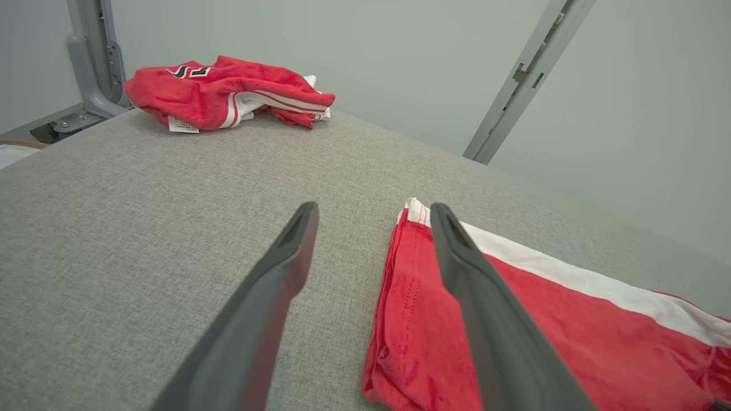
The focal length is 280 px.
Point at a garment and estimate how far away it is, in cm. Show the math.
Location: (212, 96)
Opposite edges: (127, 94), (317, 91)
Apparent span = √((317 - 127)² + (94 - 91)²) = 190 px
Physical span ≈ 19.2 cm
Depth = focal length × physical span / apparent span = 280 × 19.2 / 190 = 28.3 cm
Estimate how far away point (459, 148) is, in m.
0.74
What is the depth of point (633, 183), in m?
0.72
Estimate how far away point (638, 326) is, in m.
0.22
